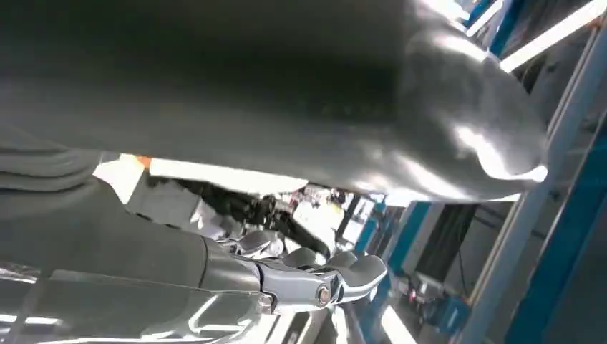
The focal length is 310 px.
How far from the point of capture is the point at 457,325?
202.6 centimetres

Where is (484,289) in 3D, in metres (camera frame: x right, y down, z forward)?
(1.295, 0.822, 2.194)

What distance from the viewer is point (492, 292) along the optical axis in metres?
2.191

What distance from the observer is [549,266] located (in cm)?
195.2

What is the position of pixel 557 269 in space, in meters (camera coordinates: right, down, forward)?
(1.612, 0.606, 1.944)

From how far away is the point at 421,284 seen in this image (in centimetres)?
213.9

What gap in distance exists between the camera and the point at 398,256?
13.372 feet

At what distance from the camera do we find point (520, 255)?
2.237 m

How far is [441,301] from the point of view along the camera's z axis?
210.5 centimetres

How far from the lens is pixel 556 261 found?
6.402ft

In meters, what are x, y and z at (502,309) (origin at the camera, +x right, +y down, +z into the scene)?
(1.416, 0.965, 2.181)

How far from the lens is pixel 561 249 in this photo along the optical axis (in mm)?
1960
